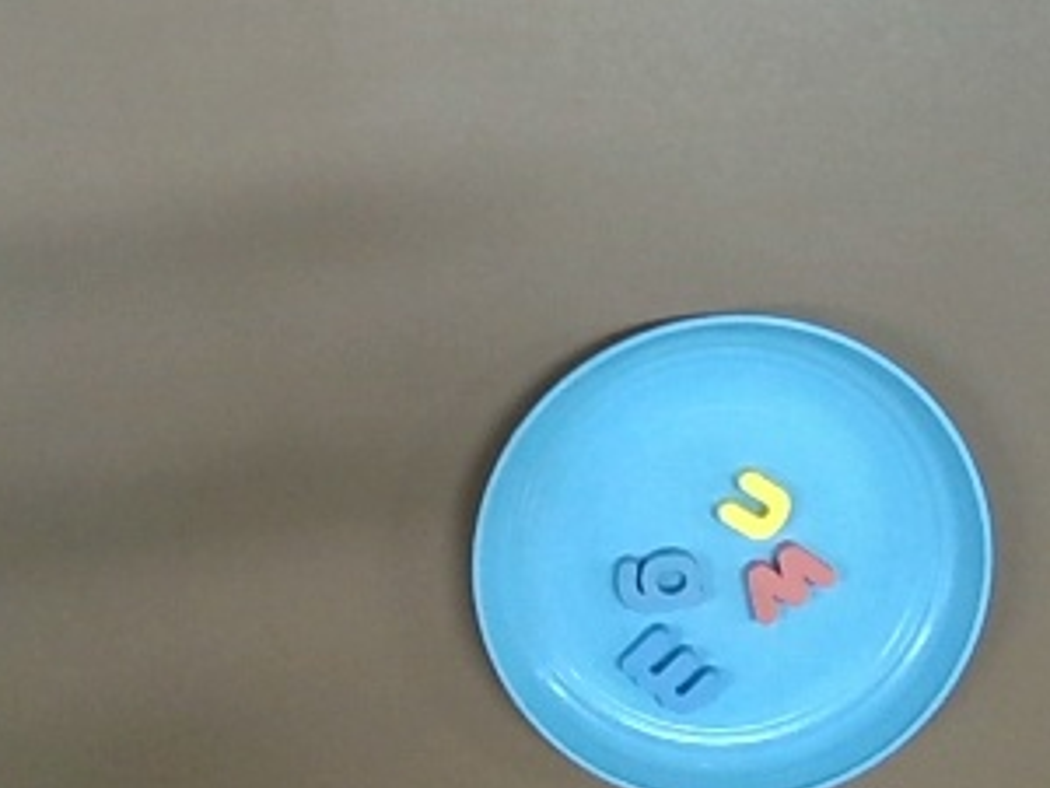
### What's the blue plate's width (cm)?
~19.7 centimetres

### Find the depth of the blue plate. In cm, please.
~53.5 centimetres

